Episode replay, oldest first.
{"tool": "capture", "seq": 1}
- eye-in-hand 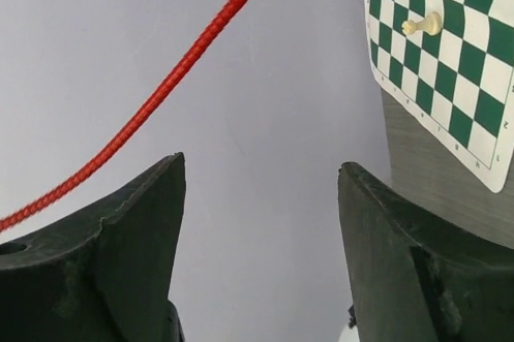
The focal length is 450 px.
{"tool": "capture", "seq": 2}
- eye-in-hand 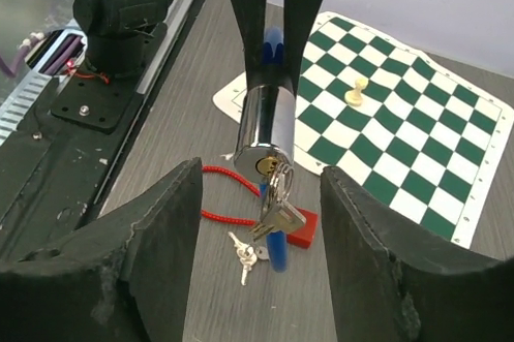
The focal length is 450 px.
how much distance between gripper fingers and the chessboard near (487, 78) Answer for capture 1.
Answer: 0.349 meters
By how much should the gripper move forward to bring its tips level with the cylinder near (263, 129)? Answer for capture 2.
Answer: 0.032 meters
